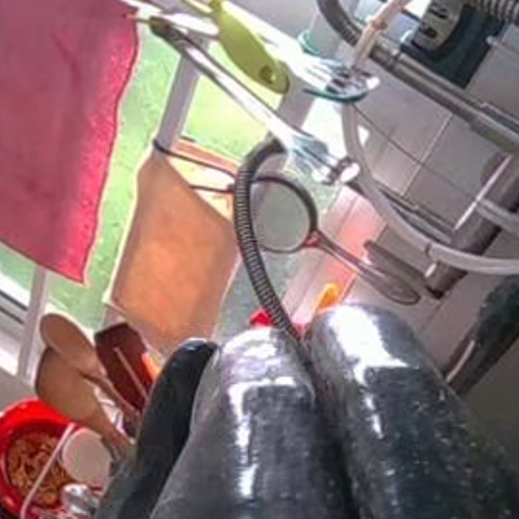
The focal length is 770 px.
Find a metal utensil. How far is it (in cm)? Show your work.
Pixel: (331, 168)
Edges: (150, 28), (348, 180)
Size in pixels = sqrt((348 - 150)**2 + (180 - 28)**2) = 250 px
Physical size ~ 20.0 cm
Depth = focal length * physical size / size in pixels = 770 * 20.0 / 250 = 61.6 cm
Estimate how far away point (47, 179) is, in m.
0.80
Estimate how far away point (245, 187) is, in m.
0.57
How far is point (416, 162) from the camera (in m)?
0.61
